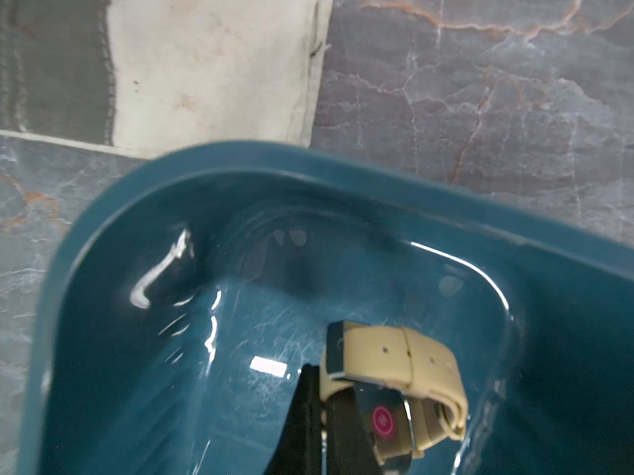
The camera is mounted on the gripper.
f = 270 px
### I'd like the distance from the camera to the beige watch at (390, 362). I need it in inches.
3.1 inches

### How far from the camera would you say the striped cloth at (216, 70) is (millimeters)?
106 millimeters

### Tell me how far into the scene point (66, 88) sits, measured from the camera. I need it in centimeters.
11.0 centimeters

